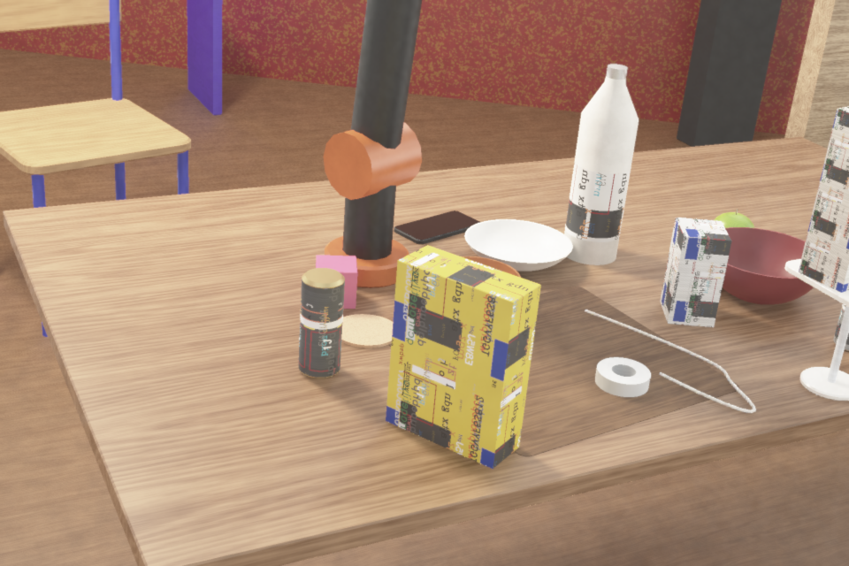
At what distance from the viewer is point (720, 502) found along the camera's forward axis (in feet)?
8.187

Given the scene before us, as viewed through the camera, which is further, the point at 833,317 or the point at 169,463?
the point at 833,317

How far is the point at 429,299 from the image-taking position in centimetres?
128.4

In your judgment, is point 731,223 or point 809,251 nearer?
point 809,251

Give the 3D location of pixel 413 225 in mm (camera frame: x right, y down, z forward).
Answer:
(-18, -94, 1918)

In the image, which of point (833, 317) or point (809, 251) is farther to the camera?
point (833, 317)

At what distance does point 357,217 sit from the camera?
169.1cm

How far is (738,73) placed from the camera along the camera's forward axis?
4675 millimetres

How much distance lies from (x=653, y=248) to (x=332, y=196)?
559 mm

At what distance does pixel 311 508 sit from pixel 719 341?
701 mm

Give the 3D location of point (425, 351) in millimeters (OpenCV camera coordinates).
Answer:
(2, 77, 1312)

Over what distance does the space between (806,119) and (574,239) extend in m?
1.534

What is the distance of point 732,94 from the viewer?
470.8 cm

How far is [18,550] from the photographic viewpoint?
217.7cm

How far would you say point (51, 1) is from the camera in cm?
299.3

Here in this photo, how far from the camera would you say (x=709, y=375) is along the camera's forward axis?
5.084 feet

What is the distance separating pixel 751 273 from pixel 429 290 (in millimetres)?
631
